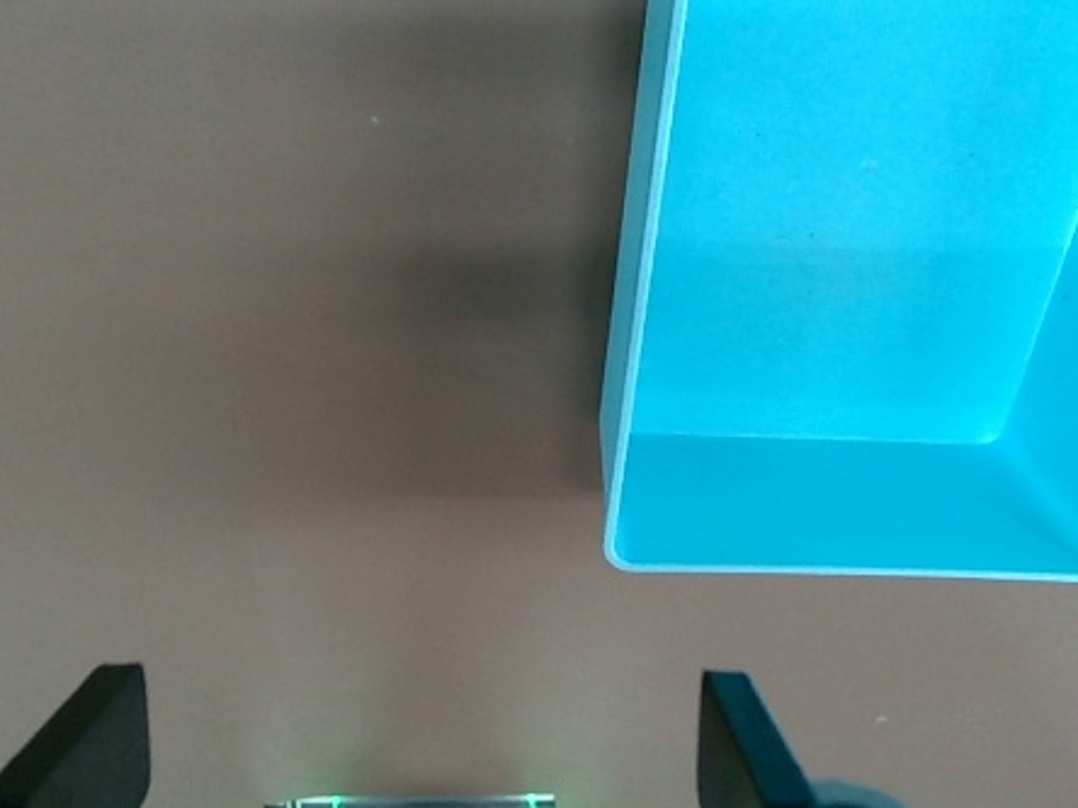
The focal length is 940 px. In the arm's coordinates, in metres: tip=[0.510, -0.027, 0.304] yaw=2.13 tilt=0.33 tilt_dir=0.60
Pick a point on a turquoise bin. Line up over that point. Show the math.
Turquoise bin: pixel (943, 214)
Going straight down, the gripper lands at: (453, 198)
Gap right in the image ~ 0.233 m
Gap up in the image ~ -0.010 m
Image right, in the arm's axes = (cos(yaw), sin(yaw)) = (cos(2.13), sin(2.13)) = (-0.531, 0.848)
Image up, in the arm's axes = (-sin(yaw), cos(yaw)) = (-0.848, -0.531)
Move = gap right * image right + gap up * image up = 0.233 * (-0.531, 0.848) + (-0.010) * (-0.848, -0.531) = (-0.115, 0.203) m
Target = tip + move = (0.510, -0.027) + (-0.115, 0.203) = (0.395, 0.176) m
Length of the move = sqrt((-0.115)**2 + 0.203**2) = 0.233 m
Lined up before the move (within 0.02 m)? 0.233 >= 0.02, so no
